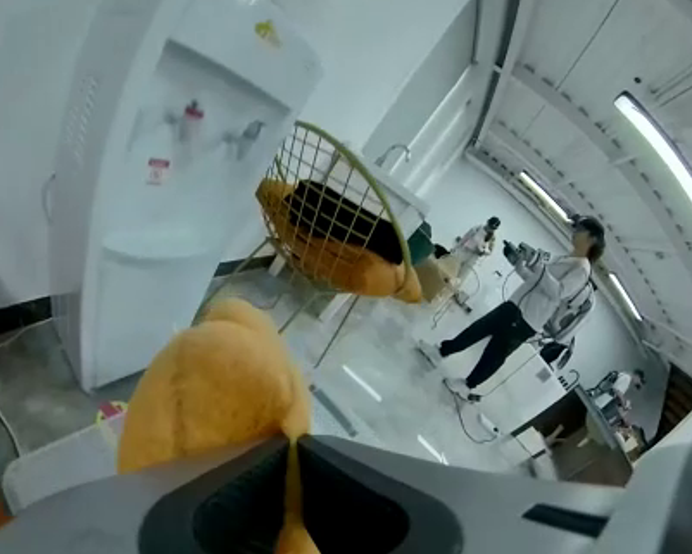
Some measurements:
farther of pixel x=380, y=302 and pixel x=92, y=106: pixel x=380, y=302
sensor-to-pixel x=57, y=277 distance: 34.0 centimetres
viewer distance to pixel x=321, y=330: 132.2 centimetres
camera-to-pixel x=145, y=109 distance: 22.1 centimetres
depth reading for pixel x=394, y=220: 47.7 centimetres
